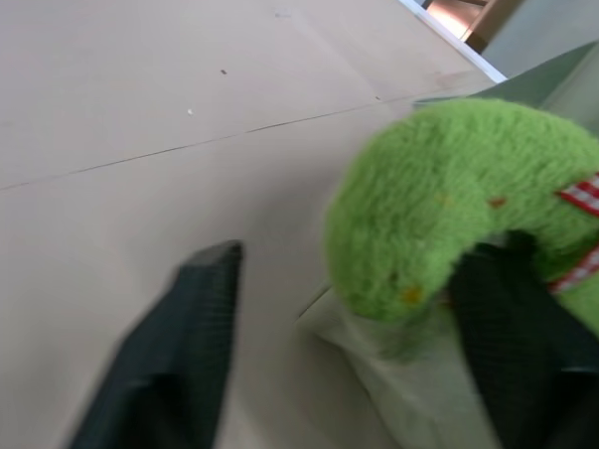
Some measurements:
Question: What's nearer the camera in this picture, the keychain at 446,190 or the spot at pixel 360,118?
Answer: Comparing the keychain at 446,190 with the spot at pixel 360,118, the nearer to the camera is the keychain at 446,190.

Question: what is distance of the spot at pixel 469,359 to the camera
Answer: The image puts the spot at pixel 469,359 at a depth of 0.080 m.

Question: Which is nearer to the camera, would you say: the spot at pixel 496,251 or the spot at pixel 354,437?
Answer: Comparing the spot at pixel 496,251 and the spot at pixel 354,437, the smaller distance from the camera belongs to the spot at pixel 496,251.

Question: Would you say the red checked ribbon at 595,195 or the spot at pixel 338,362 is farther from the camera?
Answer: Of the red checked ribbon at 595,195 and the spot at pixel 338,362, the camera is farther from the spot at pixel 338,362.

Question: Is the spot at pixel 402,155 at less than 0.03 m from the camera? Return a boolean.
Answer: False

